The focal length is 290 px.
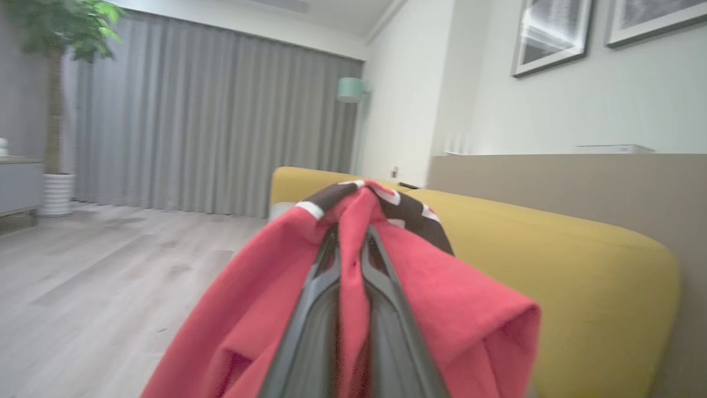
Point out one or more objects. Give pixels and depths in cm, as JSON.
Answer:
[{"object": "pale wooden floor", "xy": [86, 281], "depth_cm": 137.3}]

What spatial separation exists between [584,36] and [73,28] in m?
3.304

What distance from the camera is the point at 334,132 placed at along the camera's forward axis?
363.9 centimetres

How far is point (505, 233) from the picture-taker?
873mm

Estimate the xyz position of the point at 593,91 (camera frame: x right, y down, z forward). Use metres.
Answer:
(1.011, -0.453, 1.221)

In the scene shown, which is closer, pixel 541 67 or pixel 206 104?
pixel 541 67

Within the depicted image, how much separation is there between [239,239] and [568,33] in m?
2.495

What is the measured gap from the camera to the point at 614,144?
41.20 inches

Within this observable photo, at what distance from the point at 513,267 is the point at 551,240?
4.91 inches

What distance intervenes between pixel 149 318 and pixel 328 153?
9.028 ft

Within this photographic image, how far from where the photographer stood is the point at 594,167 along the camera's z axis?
93.9 cm

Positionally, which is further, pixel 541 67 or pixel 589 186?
pixel 541 67

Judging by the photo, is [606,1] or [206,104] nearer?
[606,1]

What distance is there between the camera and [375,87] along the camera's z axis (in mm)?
3129

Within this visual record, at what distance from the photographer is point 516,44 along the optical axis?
1.625 metres

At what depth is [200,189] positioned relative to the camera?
128.40 inches

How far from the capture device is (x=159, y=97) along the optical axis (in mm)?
3062

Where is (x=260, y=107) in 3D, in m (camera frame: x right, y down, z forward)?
(-1.069, -1.043, 3.361)
